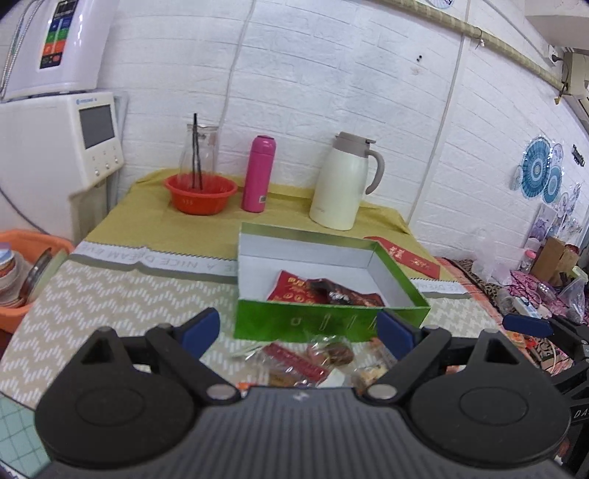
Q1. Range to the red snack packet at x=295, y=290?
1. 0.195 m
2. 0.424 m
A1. 2

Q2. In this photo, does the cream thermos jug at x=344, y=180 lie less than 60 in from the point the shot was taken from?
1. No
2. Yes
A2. 2

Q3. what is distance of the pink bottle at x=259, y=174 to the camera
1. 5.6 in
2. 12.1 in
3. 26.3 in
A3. 3

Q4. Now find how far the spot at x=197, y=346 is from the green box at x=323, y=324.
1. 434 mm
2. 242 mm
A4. 2

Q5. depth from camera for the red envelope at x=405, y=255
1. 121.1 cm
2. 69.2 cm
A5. 2

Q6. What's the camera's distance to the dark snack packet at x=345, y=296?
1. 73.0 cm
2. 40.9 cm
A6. 2

